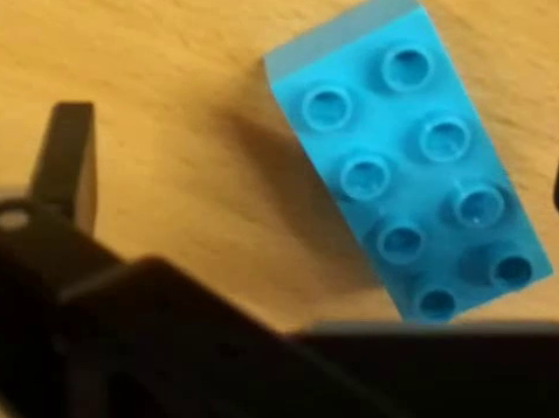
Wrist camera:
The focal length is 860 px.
Question: The eight-studded blue toy brick, length end to end? Reply in plain English.
Answer: At its longest, the eight-studded blue toy brick measures roughly 6.5 cm.

Question: the eight-studded blue toy brick, width
Reply in plain English.
Answer: The true width of the eight-studded blue toy brick is 3.1 cm.

